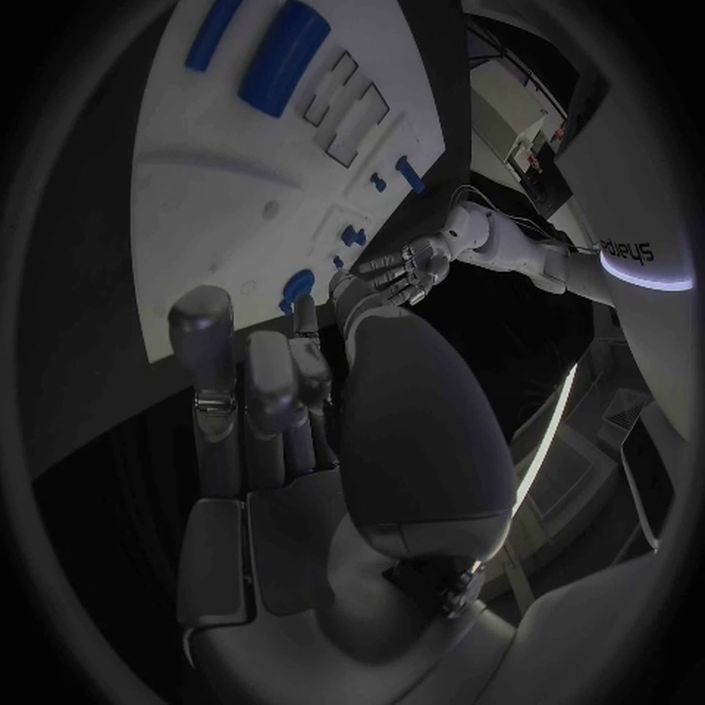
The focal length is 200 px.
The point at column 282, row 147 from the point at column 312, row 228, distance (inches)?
4.5 inches.
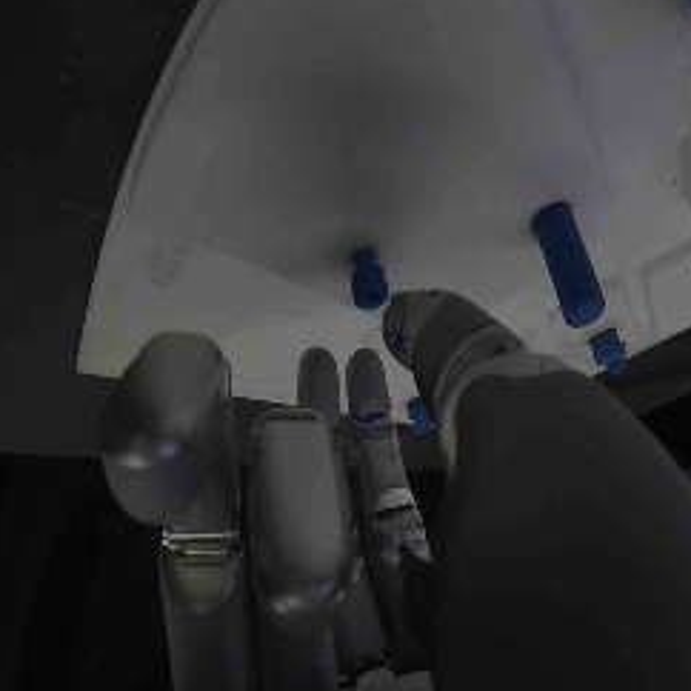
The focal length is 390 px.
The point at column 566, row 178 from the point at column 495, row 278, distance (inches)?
2.0 inches.
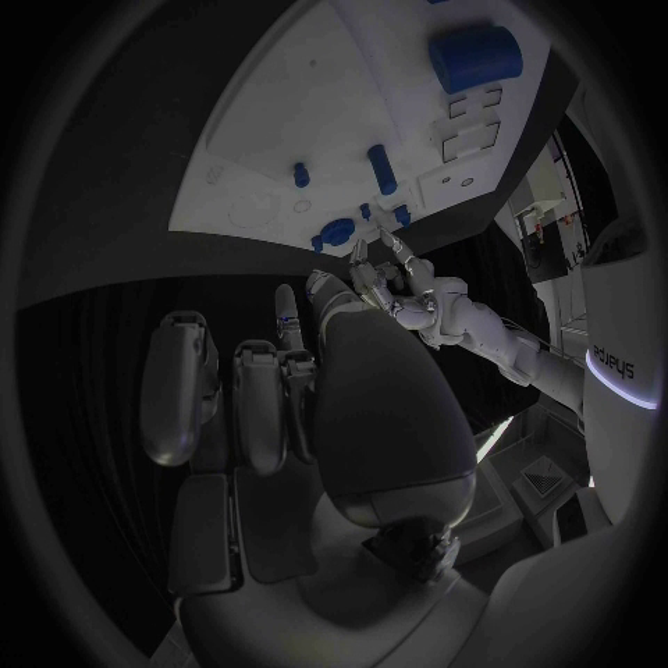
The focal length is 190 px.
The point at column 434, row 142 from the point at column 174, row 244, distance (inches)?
12.7 inches.
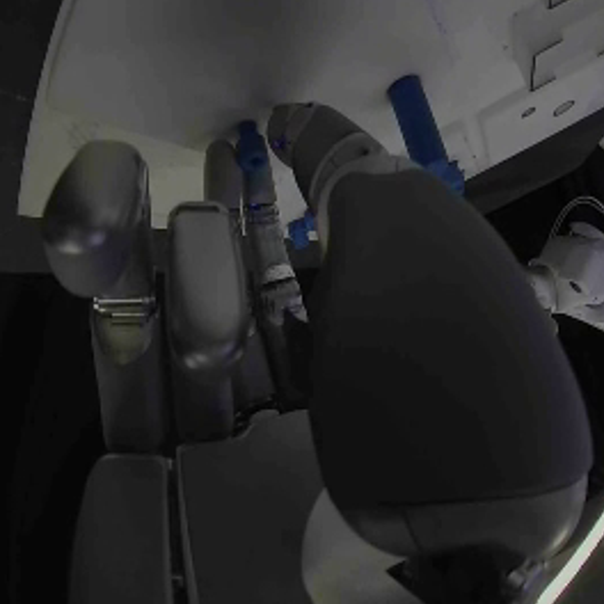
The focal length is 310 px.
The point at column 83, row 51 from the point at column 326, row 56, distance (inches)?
3.1 inches.
